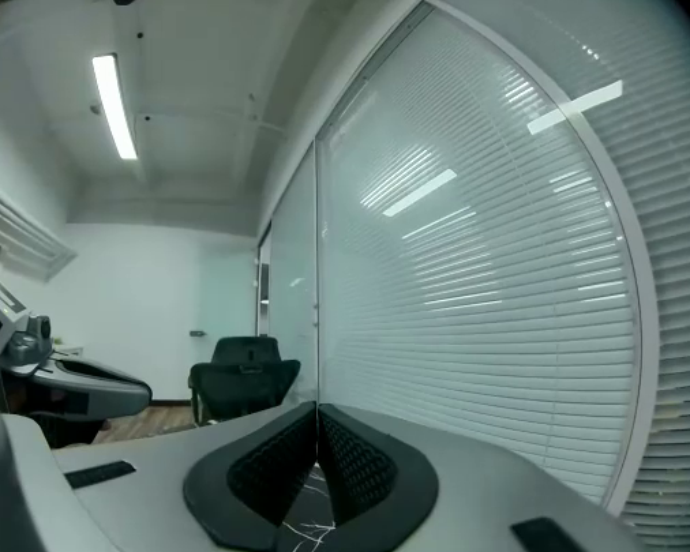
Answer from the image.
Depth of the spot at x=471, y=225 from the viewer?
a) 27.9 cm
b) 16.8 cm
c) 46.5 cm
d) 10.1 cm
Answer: c
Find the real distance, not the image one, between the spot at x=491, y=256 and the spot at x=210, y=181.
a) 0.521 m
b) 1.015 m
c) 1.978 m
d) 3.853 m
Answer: d
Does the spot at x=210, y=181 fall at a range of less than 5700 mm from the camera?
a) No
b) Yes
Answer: b
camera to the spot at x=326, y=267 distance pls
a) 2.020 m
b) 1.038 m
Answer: b
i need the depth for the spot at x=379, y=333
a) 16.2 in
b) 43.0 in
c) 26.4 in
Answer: c
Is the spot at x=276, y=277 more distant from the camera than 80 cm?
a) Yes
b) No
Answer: a
